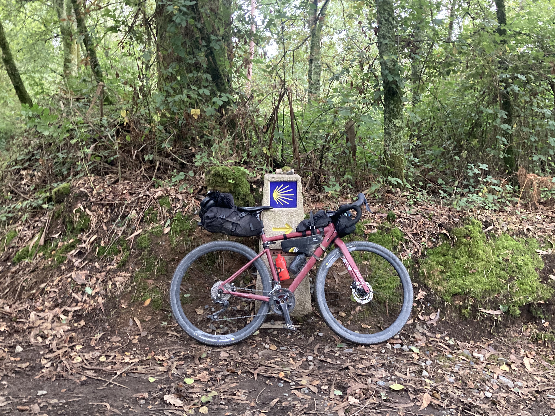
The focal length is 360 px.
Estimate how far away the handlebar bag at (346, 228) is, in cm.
361.9
